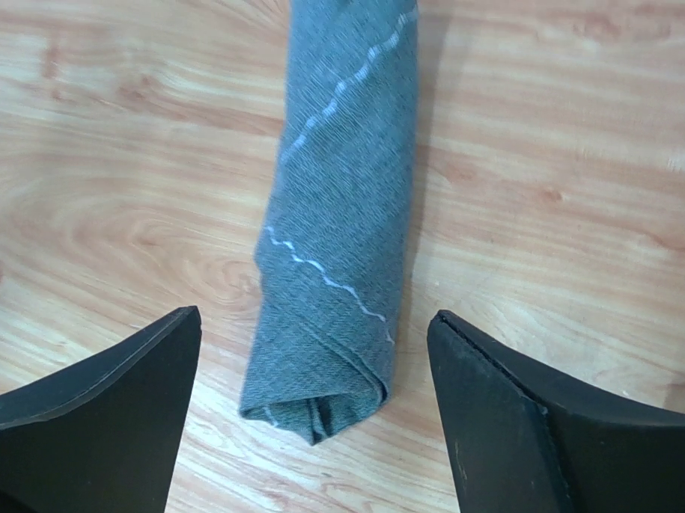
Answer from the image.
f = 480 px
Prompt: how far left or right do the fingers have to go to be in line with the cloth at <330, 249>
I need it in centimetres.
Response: The arm's lateral step to align the jaws with the cloth at <330, 249> is 0.9 cm right.

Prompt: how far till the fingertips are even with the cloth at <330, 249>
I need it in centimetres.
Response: The remaining forward travel before the fingers are even with the cloth at <330, 249> is 7.6 cm.

